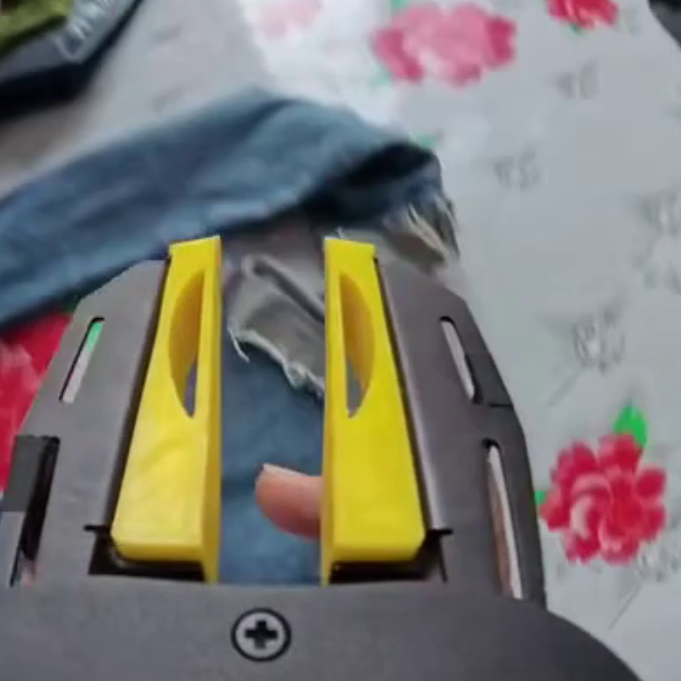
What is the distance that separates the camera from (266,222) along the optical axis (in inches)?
13.79

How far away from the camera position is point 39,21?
39.7cm

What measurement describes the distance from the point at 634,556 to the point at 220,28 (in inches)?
24.32

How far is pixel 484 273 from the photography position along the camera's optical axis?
32.9 cm

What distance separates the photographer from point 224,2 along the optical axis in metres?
0.50

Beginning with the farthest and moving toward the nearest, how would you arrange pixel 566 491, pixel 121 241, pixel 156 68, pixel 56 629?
pixel 156 68 > pixel 121 241 > pixel 566 491 > pixel 56 629

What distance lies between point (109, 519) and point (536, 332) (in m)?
0.29

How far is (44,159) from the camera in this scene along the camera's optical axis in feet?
1.53

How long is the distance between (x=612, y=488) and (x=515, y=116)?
28.4 centimetres

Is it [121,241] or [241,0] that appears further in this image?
[241,0]

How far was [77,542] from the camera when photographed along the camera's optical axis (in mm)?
59

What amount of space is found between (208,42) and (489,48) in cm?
31.0

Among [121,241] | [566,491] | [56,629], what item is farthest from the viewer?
[121,241]

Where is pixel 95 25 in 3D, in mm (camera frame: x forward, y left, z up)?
(455, 286, 375)

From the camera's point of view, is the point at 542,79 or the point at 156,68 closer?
the point at 542,79

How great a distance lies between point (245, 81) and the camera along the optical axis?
43.6 cm

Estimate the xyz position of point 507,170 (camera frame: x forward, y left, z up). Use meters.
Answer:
(0.351, -0.131, 0.124)

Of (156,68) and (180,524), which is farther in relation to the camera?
(156,68)

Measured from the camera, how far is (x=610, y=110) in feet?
1.16

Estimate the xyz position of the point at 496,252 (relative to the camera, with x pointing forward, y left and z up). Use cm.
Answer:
(33.2, -11.0, 5.8)

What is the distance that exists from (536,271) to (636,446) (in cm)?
13.0

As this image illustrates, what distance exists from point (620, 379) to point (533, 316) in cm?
7.0

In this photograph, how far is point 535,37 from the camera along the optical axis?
0.39 meters
